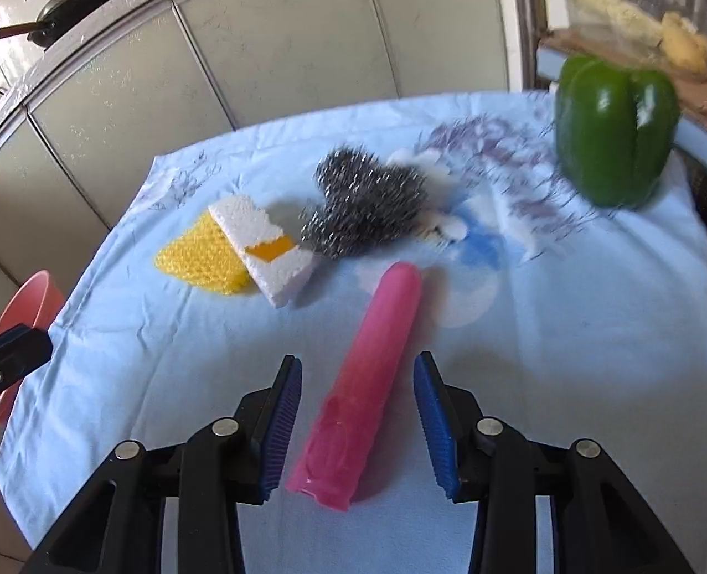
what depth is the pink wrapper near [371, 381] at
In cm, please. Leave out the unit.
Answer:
12.5
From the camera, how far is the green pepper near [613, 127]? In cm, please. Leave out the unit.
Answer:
11.6
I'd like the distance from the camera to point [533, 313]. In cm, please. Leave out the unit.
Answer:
13.8
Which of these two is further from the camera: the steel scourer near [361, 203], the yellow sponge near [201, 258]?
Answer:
yellow sponge
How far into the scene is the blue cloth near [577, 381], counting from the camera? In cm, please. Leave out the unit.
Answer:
11.3
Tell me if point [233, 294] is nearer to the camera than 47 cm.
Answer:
Yes
